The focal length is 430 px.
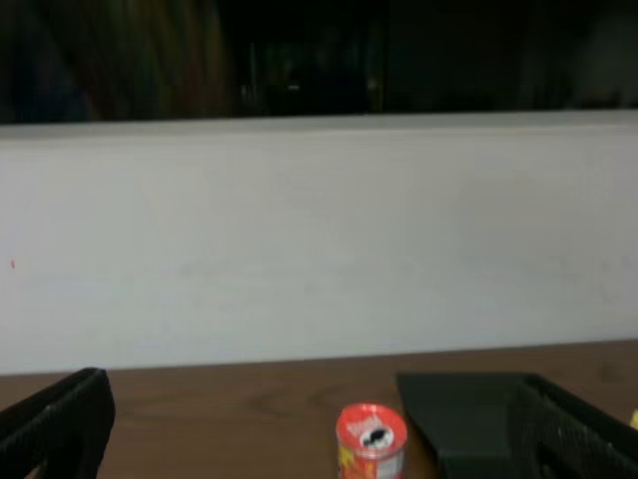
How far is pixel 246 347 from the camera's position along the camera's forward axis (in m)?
0.72

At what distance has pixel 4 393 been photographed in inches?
24.72

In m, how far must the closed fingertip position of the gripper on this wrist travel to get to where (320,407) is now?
0.54

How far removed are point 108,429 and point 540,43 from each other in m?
0.79

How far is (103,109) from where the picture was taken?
0.69m

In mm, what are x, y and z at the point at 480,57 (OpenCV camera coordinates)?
(254, -287, 686)

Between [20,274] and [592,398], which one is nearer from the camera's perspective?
[592,398]

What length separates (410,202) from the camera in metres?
0.67

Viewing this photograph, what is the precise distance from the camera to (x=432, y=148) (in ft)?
2.12

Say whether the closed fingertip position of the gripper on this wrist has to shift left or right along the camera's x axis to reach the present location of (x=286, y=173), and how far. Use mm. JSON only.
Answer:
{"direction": "left", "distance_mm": 46}

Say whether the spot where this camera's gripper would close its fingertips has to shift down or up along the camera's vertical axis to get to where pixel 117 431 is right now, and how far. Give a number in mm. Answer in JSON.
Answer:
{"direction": "down", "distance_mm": 218}

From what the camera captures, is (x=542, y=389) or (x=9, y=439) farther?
(x=542, y=389)

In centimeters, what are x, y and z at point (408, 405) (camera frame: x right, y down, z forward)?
(12.3, 22.9, 60.0)

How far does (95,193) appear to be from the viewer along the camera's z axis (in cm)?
63.3

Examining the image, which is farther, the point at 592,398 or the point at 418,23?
the point at 418,23

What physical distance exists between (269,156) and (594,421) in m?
0.59

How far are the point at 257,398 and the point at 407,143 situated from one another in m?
0.43

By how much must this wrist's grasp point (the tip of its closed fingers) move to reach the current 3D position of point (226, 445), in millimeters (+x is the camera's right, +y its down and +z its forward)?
(-113, 224, 441)

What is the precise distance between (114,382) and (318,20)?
645mm

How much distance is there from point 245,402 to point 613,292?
2.073 ft

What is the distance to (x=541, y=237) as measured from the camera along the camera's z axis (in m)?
0.70

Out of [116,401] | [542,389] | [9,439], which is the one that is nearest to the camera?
[9,439]

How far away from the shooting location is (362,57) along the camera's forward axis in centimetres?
69.3

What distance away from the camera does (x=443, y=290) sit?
0.71m

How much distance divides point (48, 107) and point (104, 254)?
260 millimetres

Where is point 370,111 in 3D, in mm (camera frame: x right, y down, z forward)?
(83, -211, 714)

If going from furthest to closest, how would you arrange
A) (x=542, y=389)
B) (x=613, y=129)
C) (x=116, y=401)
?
(x=613, y=129) → (x=116, y=401) → (x=542, y=389)
